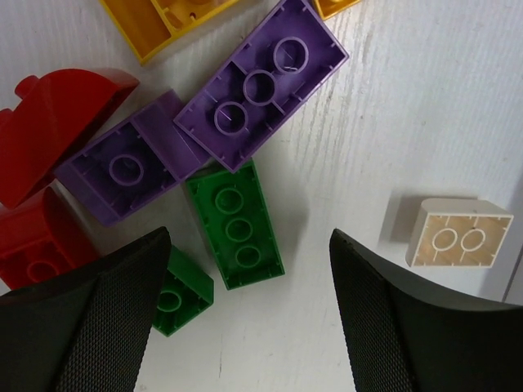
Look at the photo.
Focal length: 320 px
Operator: Please indicate whether the small tan plastic brick near (458, 232) is to the right or left of the gripper jaws in the image.
Robot: right
Operator: The small tan plastic brick near (458, 232) stays where it is. Does the green brick near (230, 203) need to be moved left or right to reach it?
Robot: right
